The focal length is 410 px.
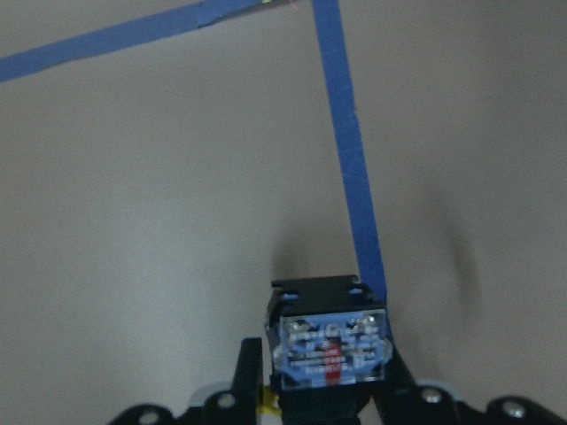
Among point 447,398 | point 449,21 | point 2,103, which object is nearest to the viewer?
point 447,398

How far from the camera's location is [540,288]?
0.531ft

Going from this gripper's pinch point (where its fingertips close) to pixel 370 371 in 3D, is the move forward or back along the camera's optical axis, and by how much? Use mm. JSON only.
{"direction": "back", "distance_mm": 33}

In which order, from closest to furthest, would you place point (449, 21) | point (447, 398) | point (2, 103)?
point (447, 398), point (449, 21), point (2, 103)

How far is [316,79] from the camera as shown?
0.529ft

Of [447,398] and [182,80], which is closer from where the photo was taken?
[447,398]

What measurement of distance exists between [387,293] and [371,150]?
0.192 ft

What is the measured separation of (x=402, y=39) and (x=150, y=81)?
0.102 m

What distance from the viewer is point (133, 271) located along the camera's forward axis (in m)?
0.181

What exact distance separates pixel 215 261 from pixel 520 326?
0.127 meters

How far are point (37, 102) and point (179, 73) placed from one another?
6.5 centimetres

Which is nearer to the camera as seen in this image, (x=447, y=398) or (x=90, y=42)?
(x=447, y=398)

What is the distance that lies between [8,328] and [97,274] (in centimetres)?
5.4

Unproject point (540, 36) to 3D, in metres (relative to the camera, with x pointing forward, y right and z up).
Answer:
(0.150, 0.094, 0.065)

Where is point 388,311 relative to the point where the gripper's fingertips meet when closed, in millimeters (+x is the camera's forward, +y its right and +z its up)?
(10, 31, 17)

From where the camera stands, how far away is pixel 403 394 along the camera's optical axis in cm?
11.6

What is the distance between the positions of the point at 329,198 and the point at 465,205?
5.3 centimetres

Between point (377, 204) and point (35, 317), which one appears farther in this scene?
point (35, 317)

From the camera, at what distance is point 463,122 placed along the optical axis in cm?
15.7

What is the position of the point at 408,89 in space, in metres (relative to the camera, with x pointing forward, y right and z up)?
(0.158, 0.048, 0.048)

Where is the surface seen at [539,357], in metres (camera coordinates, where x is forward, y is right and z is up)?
(0.165, 0.103, -0.058)

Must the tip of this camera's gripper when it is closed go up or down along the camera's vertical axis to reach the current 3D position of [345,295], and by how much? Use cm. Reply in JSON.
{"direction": "up", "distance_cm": 3.0}

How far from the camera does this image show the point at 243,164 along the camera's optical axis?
169mm

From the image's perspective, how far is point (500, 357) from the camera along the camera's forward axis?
0.549 feet

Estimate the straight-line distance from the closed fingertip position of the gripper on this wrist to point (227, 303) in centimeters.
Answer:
4.5

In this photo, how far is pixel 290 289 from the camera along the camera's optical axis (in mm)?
145

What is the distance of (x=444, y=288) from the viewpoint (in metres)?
0.166
